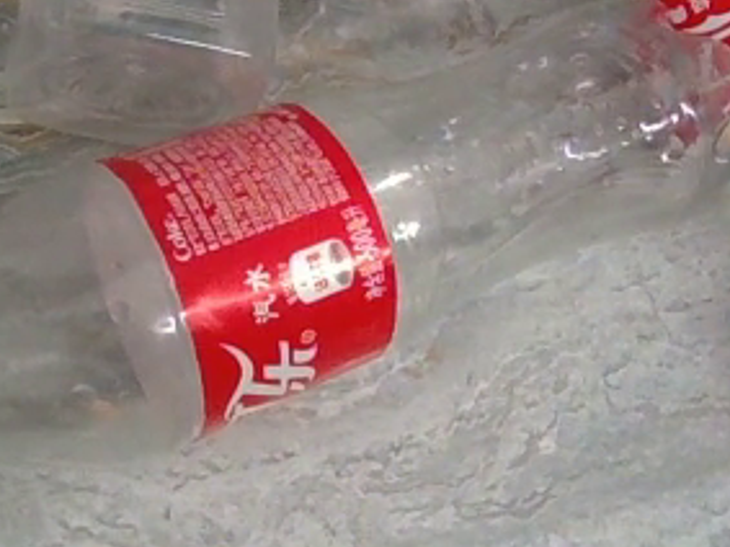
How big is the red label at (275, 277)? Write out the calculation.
Actual span ≈ 5.6 cm
Edges: (218, 127), (315, 383)
Apparent span = √((315 − 218)² + (383 − 127)²) = 274 px
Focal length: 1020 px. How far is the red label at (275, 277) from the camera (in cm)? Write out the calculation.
Distance = focal length × actual span / apparent span = 1020 × 5.6 / 274 = 20.8 cm
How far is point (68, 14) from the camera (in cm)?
21.2
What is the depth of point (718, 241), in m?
0.304
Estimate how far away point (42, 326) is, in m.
0.190
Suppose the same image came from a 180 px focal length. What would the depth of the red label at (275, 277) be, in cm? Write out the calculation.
Distance = focal length × actual span / apparent span = 180 × 5.6 / 274 = 3.7 cm
